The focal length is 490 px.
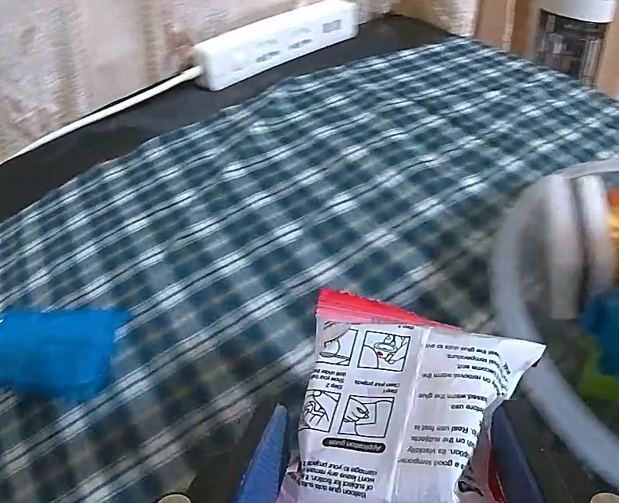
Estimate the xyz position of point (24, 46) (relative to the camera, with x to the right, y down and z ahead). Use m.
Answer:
(-0.251, -0.176, 0.338)

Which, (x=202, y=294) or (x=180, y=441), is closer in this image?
(x=180, y=441)

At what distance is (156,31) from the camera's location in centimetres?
41.3

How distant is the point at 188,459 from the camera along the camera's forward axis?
0.187 meters

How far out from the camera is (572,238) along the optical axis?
0.616 feet

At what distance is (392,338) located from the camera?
4.61 inches

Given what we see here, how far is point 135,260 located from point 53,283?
60mm

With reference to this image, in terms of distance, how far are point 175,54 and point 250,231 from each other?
25.7 centimetres

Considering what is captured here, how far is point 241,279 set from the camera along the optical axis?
0.258m

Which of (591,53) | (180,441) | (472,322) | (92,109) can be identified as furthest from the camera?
(591,53)

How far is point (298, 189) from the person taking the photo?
309mm

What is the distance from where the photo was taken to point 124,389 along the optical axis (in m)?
0.217

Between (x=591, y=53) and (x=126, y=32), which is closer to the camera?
(x=126, y=32)

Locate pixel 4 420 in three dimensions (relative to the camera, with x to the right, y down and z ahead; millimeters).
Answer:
(-166, 83, 209)

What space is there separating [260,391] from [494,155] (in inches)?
8.78

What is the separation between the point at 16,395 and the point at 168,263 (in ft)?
0.384

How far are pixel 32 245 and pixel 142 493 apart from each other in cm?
21.1

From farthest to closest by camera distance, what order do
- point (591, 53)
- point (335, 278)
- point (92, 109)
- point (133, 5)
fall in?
1. point (591, 53)
2. point (92, 109)
3. point (133, 5)
4. point (335, 278)

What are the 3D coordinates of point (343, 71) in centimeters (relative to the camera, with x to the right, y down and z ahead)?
(2.7, -16.9, 43.5)

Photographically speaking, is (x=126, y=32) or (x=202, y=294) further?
(x=126, y=32)

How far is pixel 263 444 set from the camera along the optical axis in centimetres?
9.7

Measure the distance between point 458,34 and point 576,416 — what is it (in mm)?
509

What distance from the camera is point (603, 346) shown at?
0.175m
